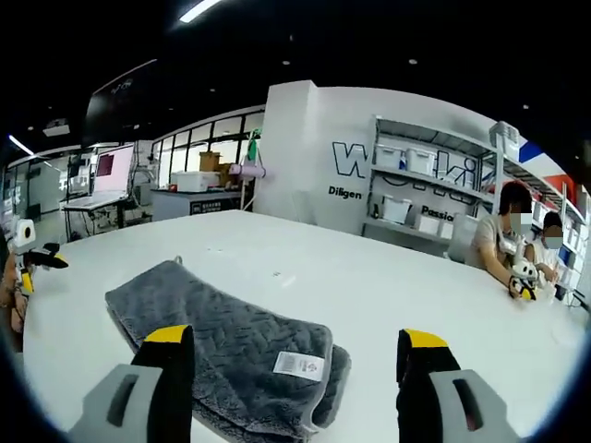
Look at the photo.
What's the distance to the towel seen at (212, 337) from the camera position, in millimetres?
approximately 199 mm
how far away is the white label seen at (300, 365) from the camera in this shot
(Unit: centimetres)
approximately 17.6 cm
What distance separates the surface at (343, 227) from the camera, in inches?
approximately 104.7 in
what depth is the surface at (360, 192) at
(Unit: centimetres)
approximately 248.2 cm
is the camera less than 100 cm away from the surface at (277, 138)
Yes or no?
no
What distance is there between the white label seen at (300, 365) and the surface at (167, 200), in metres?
approximately 2.784 m
